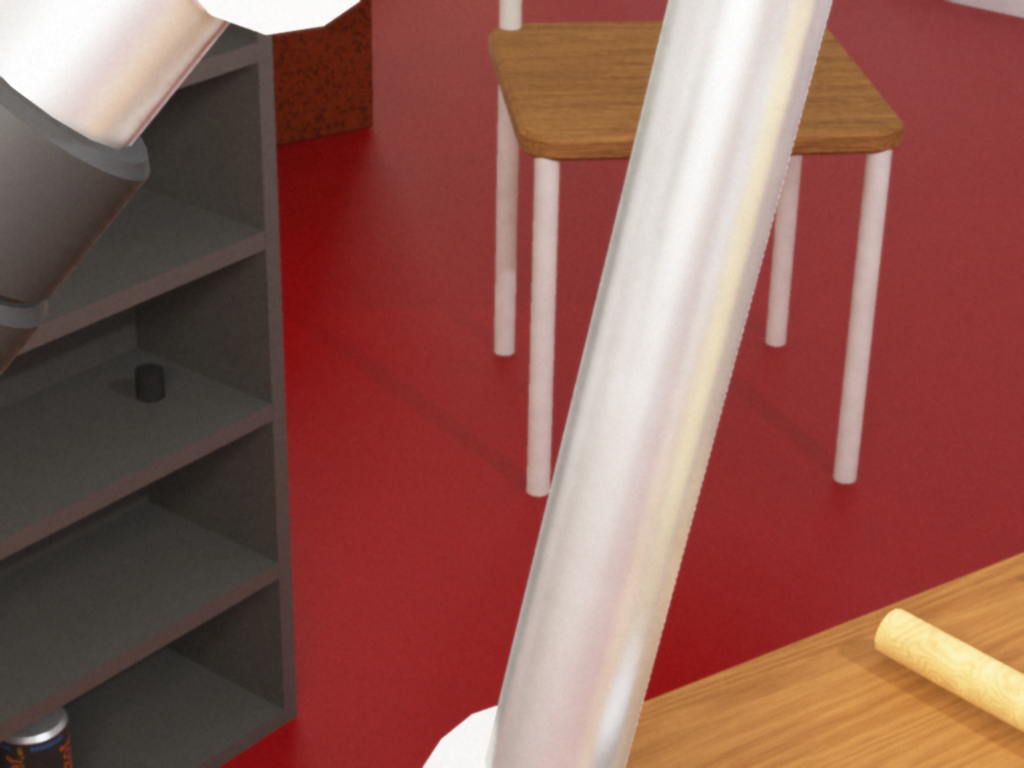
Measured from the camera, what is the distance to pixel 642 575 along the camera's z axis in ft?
2.327

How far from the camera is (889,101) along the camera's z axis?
3764 mm

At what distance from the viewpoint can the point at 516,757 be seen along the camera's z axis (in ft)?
2.423

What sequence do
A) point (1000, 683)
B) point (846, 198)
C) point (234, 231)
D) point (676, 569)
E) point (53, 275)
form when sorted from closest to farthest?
point (53, 275) → point (676, 569) → point (1000, 683) → point (234, 231) → point (846, 198)

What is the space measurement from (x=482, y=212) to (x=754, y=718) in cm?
230.5

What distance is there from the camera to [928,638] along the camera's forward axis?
1.024 meters

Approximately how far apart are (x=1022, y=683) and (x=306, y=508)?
153.1cm

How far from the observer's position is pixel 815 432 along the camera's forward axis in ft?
8.632

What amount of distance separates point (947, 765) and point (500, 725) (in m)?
0.314

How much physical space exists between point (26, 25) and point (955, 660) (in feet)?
2.180

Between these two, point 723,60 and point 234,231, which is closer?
point 723,60

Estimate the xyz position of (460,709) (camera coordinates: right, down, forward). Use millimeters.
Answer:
(-52, 331, 2093)

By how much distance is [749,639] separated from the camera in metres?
2.213

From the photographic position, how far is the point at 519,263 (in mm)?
3086

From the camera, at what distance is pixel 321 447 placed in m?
2.573

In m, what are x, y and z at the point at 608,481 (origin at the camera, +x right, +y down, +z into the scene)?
(0.033, 0.033, 0.697)

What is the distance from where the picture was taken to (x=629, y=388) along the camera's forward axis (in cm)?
68.6

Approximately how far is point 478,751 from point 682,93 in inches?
10.36

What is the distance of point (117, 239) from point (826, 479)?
1.060 m

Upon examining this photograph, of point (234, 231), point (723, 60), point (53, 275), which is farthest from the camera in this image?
point (234, 231)

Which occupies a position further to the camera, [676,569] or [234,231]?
[234,231]

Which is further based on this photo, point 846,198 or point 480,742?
point 846,198

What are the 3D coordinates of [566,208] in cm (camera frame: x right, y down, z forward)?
(8.7, -28.0, 328.1)
